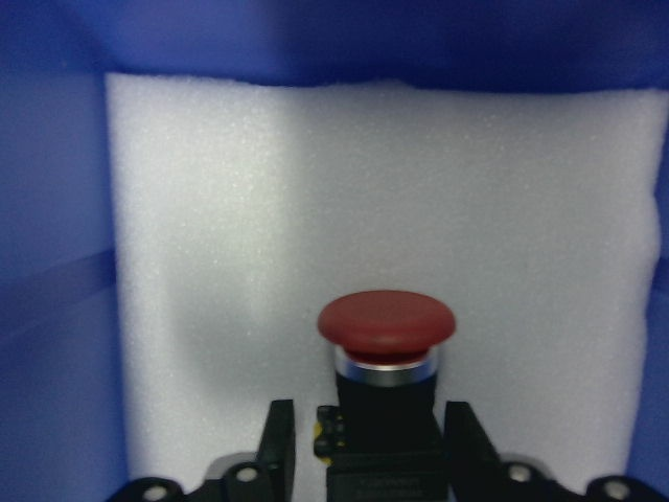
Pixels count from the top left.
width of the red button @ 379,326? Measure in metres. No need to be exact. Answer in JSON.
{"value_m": 0.04}

